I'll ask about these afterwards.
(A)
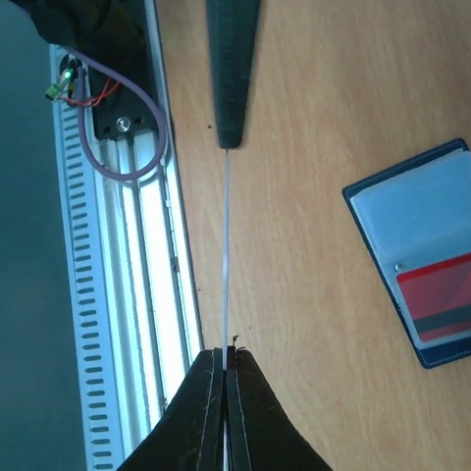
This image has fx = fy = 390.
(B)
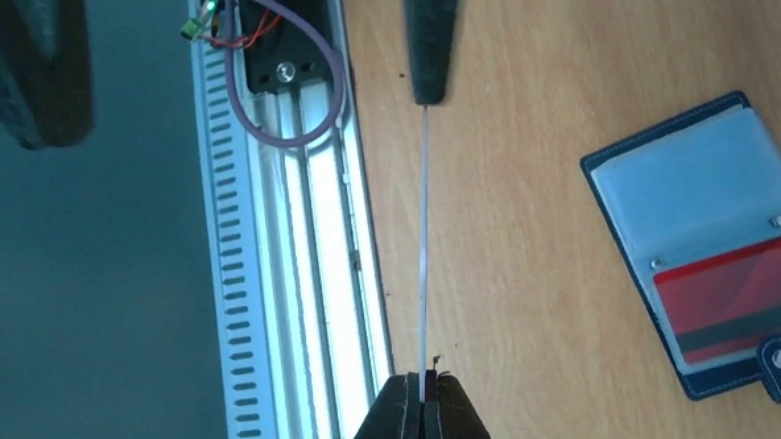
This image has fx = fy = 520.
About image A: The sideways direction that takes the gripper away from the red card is left.
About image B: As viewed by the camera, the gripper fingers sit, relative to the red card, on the left.
